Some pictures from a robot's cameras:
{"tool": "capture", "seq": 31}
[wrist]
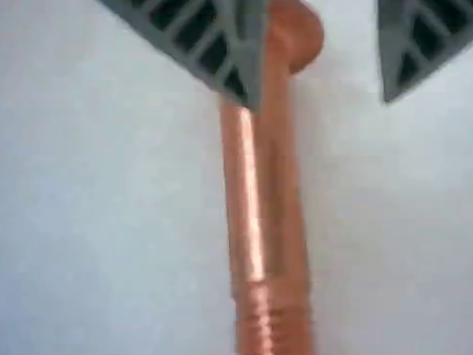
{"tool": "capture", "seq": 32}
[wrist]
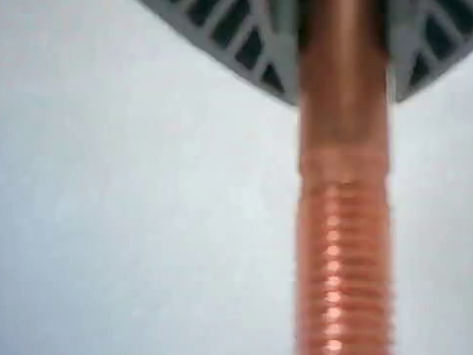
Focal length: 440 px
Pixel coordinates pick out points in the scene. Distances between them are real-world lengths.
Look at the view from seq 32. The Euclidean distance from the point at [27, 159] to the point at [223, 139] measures 3.0 in.
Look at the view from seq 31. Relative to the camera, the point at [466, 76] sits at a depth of 5.9 in.
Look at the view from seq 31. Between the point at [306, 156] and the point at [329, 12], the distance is 1.9 in.
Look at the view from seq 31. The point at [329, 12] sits 5.6 in from the camera.
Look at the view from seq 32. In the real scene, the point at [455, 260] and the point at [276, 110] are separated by 3.8 in, point to point.
